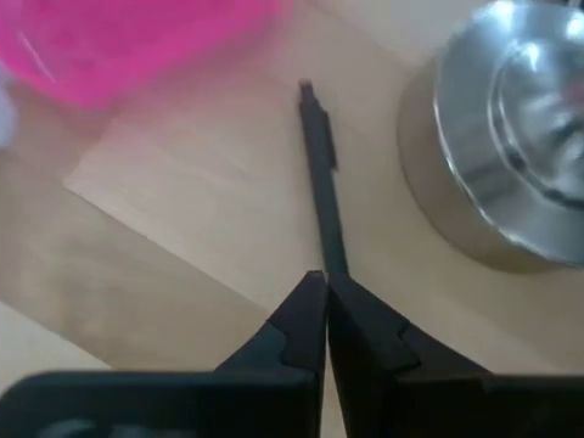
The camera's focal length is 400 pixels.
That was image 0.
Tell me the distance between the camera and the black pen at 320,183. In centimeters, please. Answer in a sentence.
The distance from the camera to the black pen at 320,183 is 18 cm.

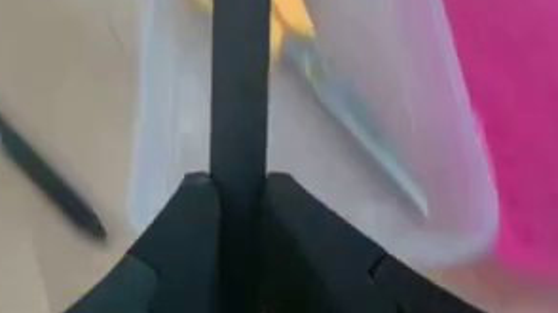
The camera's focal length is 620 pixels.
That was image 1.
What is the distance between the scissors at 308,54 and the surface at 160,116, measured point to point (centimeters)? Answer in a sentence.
As the crow flies, the scissors at 308,54 to the surface at 160,116 is 8 cm.

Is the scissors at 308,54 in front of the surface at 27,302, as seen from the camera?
nope

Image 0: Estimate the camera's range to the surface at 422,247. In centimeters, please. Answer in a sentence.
The surface at 422,247 appears at a camera distance of 18 cm.

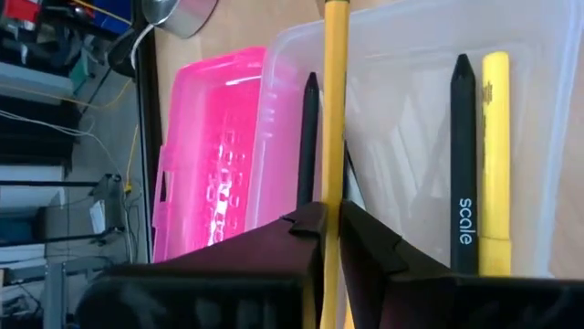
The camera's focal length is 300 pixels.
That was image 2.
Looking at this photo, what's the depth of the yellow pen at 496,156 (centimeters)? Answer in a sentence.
The distance from the camera to the yellow pen at 496,156 is 12 cm.

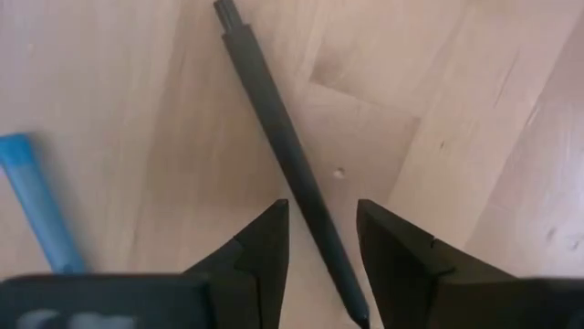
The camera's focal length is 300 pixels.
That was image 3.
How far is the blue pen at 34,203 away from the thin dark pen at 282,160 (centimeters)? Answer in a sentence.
The real-world distance between the blue pen at 34,203 and the thin dark pen at 282,160 is approximately 8 cm.

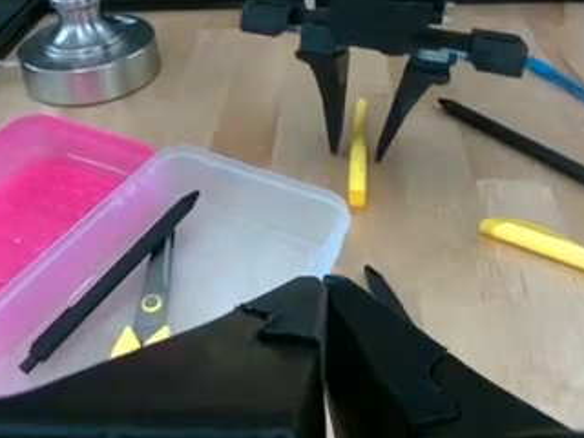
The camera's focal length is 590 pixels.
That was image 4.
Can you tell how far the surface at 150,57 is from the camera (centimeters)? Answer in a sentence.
The distance from the camera to the surface at 150,57 is 53 cm.

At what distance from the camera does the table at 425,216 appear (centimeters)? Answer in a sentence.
The table at 425,216 appears at a camera distance of 39 cm.

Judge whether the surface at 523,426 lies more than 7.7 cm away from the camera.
nope

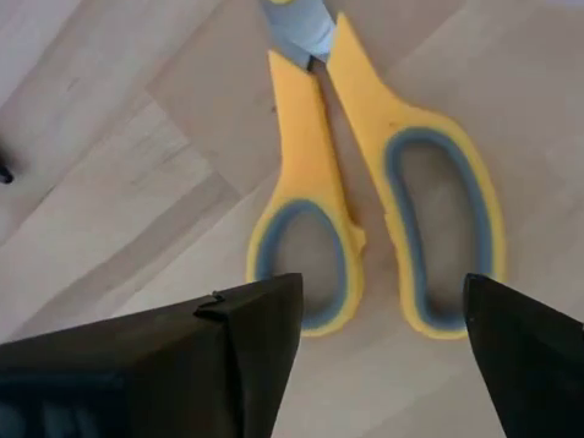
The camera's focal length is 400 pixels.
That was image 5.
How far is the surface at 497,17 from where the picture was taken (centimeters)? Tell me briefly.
The camera depth at the surface at 497,17 is 10 cm.

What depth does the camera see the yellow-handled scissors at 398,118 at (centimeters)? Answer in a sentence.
In camera coordinates, the yellow-handled scissors at 398,118 have a depth of 11 cm.

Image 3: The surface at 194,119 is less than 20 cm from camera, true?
yep

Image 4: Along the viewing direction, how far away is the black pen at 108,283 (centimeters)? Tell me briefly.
The black pen at 108,283 sits 32 cm from the camera.

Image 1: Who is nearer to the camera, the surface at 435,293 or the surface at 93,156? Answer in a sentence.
Looking at the surface at 435,293 and the surface at 93,156, what sits nearer the lens is the surface at 435,293.

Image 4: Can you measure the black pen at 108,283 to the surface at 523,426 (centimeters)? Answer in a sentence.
From the black pen at 108,283 to the surface at 523,426 it is 29 cm.

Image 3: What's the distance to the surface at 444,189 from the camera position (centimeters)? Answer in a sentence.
The distance from the camera to the surface at 444,189 comes out to 12 cm.

